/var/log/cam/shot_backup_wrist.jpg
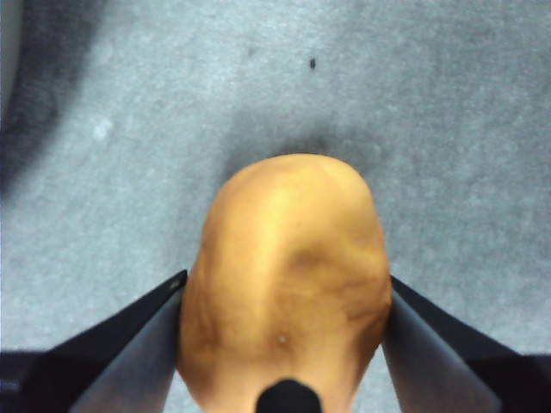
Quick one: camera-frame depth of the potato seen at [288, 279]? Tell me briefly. 8.8 cm, roughly.
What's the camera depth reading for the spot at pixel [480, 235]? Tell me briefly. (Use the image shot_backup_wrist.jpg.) Estimated at 14.8 cm.
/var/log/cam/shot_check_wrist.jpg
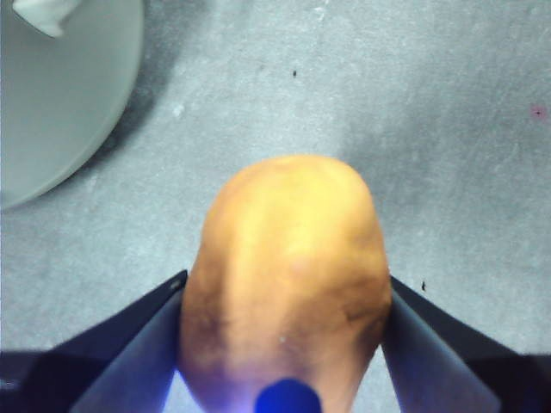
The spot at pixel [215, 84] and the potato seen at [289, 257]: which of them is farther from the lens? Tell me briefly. The spot at pixel [215, 84].
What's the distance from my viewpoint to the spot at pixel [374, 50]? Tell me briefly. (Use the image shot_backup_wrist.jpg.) About 14.8 cm.
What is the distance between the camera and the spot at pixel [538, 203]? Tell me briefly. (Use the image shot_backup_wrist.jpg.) Depth: 14.6 cm.
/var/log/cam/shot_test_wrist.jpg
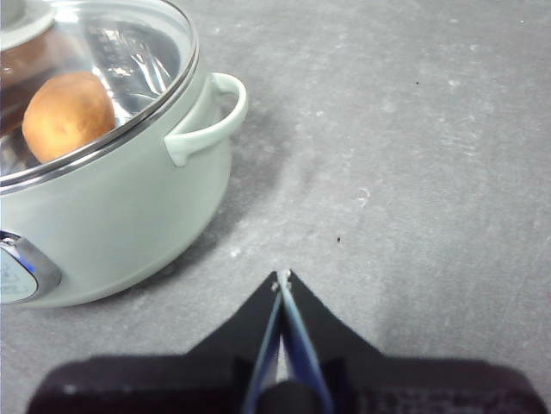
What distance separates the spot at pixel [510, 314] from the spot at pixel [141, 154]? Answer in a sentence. It comes to 26.7 cm.
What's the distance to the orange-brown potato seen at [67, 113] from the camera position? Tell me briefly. 28.7 cm from the camera.
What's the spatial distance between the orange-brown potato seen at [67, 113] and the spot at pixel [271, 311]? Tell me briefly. About 26.1 cm.
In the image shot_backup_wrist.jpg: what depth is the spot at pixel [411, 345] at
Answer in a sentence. The spot at pixel [411, 345] sits about 10.0 cm away.
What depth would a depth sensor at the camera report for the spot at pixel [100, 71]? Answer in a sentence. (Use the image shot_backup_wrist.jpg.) It's about 15.7 cm away.
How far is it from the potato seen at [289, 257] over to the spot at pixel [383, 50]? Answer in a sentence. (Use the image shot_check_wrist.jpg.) The distance is about 22.3 cm.
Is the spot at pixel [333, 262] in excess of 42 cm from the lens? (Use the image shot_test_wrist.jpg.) No
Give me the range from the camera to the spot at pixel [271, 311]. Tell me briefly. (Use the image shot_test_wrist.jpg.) Looks like 9.9 cm.
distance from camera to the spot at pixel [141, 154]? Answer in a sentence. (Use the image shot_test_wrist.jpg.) The camera is 22.6 cm from the spot at pixel [141, 154].
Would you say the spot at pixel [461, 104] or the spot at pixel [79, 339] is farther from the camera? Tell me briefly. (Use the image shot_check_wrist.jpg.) Probably the spot at pixel [461, 104].
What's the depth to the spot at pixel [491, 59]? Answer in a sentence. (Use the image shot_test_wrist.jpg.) I'd say 46.4 cm.
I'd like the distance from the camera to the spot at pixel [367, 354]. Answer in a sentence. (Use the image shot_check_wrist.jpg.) It's roughly 9.9 cm from the lens.
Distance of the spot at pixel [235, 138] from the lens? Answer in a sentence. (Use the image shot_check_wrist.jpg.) I'd say 27.3 cm.
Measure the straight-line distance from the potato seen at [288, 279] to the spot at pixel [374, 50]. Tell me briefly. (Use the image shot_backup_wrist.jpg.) Approximately 10.3 cm.
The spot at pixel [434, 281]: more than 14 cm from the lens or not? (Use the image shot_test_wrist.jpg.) Yes
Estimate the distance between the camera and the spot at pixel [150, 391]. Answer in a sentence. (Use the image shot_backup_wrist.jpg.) That's 9.7 cm.
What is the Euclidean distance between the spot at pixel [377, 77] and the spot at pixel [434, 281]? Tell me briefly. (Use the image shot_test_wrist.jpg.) Estimated: 26.8 cm.
